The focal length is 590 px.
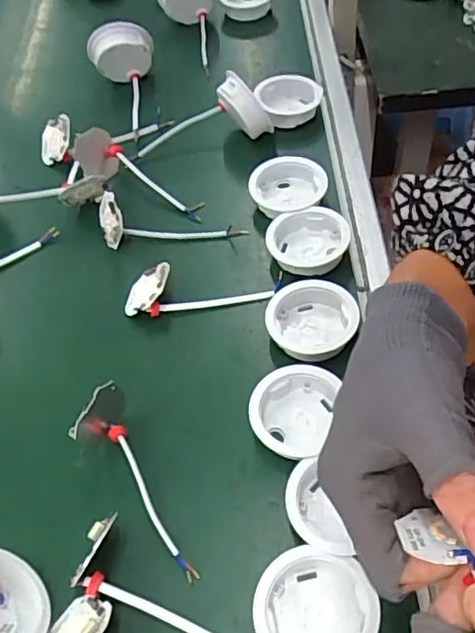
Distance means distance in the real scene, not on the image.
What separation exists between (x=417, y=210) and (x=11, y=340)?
14.13 inches

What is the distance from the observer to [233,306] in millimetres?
502

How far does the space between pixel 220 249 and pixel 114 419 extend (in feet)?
0.622

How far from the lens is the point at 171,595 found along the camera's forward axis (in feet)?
1.202

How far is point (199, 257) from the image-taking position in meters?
0.544

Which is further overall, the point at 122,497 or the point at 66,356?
the point at 66,356

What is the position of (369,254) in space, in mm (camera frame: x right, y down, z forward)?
(117, -55, 510)

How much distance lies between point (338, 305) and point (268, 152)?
8.62 inches

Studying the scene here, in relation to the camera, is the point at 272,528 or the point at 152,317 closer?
the point at 272,528

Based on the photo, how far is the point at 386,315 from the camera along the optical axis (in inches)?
10.57

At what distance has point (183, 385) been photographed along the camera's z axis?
1.517 feet

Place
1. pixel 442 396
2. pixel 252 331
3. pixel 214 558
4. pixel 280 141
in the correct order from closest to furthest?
pixel 442 396, pixel 214 558, pixel 252 331, pixel 280 141

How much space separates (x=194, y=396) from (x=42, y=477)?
0.122 meters

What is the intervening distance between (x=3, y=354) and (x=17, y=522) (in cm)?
14.9

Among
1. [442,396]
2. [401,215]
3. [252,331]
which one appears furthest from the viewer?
[252,331]

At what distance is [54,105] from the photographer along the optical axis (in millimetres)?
701

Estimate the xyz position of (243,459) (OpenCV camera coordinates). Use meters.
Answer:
(0.005, 0.105, 0.427)

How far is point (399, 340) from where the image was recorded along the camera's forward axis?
0.843ft

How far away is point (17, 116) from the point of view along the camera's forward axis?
2.264 ft

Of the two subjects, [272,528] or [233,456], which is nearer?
[272,528]

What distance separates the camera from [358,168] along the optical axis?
1.918ft

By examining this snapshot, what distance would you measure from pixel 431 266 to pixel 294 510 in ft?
0.597

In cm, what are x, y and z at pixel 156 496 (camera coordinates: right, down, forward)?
(-5.6, 12.5, 41.0)
